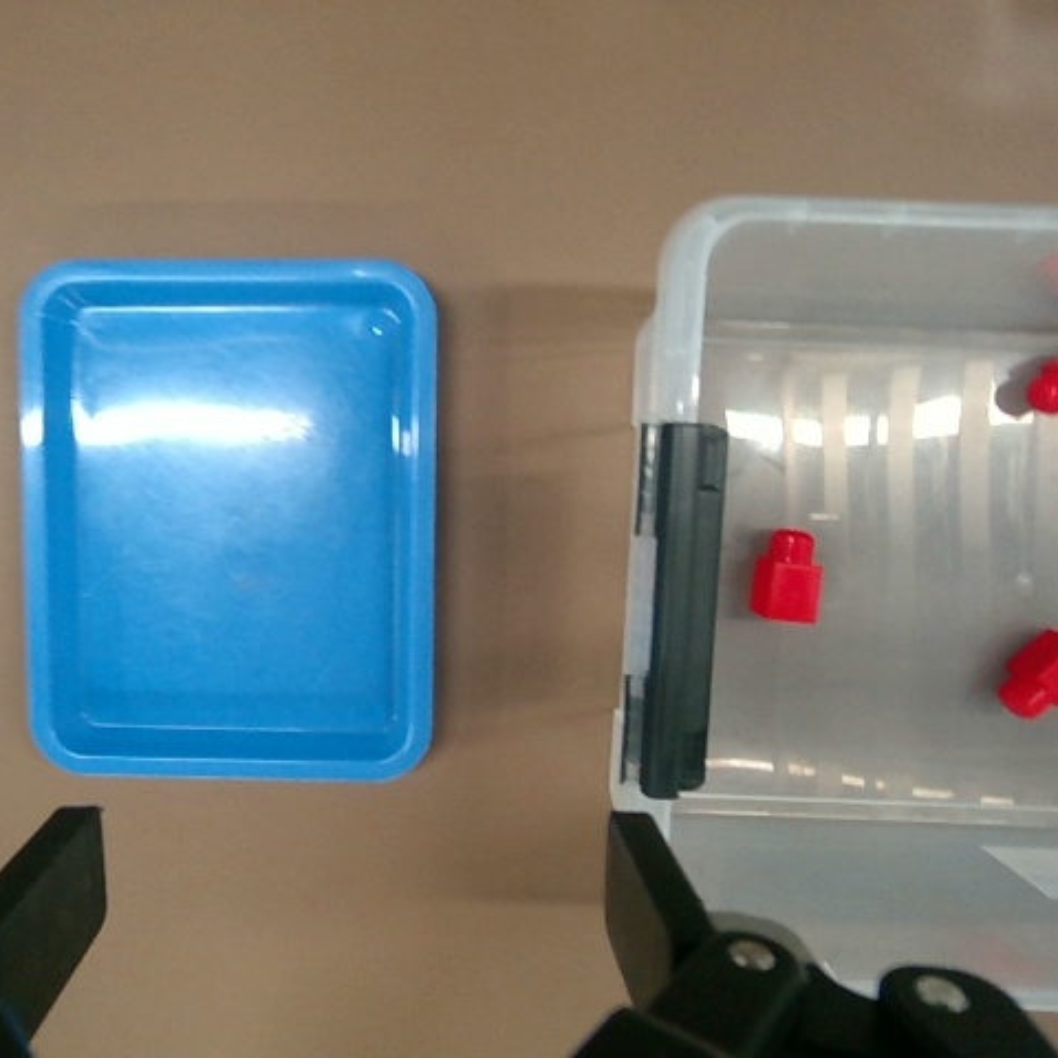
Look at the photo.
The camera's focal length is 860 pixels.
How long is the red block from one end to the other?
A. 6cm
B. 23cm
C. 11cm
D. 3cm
A. 6cm
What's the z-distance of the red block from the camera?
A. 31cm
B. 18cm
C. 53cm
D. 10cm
C. 53cm
